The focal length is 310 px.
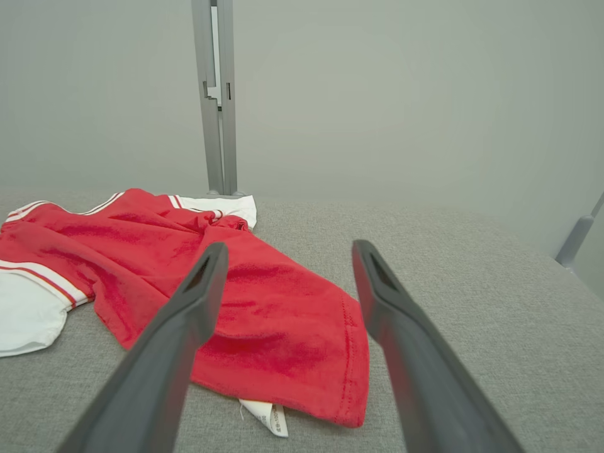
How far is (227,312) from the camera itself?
0.790 ft

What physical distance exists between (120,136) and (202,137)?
0.665ft

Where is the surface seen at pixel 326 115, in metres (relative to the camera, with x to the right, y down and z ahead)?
(0.056, -0.253, 0.713)

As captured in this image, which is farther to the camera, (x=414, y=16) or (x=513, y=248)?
(x=414, y=16)

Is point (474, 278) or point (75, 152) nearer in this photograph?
point (474, 278)

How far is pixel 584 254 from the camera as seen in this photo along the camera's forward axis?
0.91 m

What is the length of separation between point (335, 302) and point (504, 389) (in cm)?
14.3

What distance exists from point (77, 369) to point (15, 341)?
6.2 centimetres

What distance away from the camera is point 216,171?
2.530ft

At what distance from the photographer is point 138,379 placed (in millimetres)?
59

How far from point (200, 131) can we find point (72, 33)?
0.33 m

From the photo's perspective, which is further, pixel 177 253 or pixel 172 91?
pixel 172 91

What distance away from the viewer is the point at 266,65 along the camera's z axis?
65.7 cm

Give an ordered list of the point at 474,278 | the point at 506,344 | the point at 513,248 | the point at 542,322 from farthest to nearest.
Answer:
1. the point at 513,248
2. the point at 474,278
3. the point at 542,322
4. the point at 506,344

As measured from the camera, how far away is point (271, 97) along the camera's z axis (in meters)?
0.69

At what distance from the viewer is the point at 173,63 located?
0.64 m

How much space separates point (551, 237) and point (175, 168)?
1.03 m

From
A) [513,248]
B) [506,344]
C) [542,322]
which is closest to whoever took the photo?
[506,344]

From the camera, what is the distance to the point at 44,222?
0.32 m

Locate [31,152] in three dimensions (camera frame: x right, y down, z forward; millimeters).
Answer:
(-689, -189, 722)

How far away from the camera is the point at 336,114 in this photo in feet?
2.34

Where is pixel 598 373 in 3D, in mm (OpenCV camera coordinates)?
(254, 126, 272)

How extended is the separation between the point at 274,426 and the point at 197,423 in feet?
0.17
